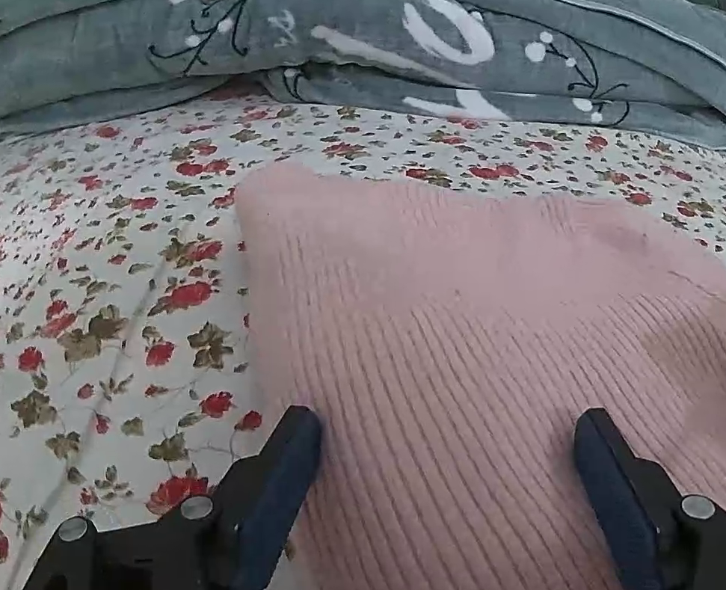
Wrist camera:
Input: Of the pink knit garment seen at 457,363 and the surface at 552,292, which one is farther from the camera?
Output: surface at 552,292
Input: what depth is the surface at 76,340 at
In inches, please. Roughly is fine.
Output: 8
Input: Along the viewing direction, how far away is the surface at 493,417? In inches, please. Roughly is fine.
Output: 5
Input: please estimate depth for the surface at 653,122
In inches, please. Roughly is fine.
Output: 17
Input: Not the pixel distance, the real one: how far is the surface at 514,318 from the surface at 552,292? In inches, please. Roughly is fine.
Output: 1
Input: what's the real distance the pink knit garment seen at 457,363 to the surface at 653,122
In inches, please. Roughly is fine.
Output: 19
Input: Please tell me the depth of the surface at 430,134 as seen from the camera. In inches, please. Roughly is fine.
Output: 15
